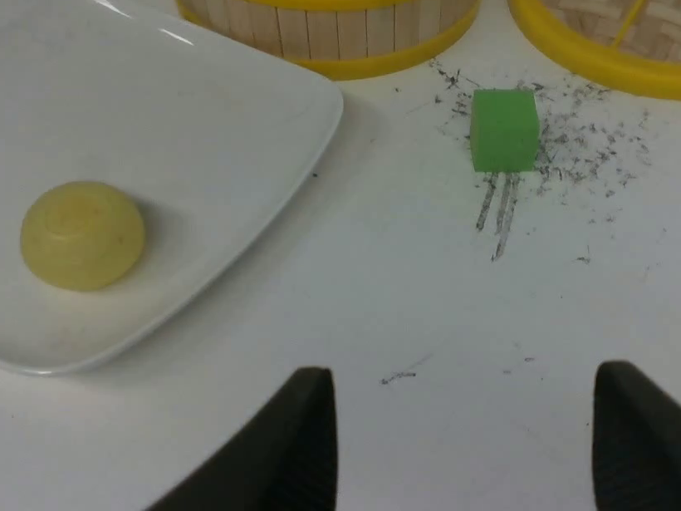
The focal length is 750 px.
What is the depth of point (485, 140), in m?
0.387
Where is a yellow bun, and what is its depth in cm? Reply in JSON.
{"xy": [82, 235], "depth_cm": 31.9}
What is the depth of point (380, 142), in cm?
41.2
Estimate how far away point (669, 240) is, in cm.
37.4
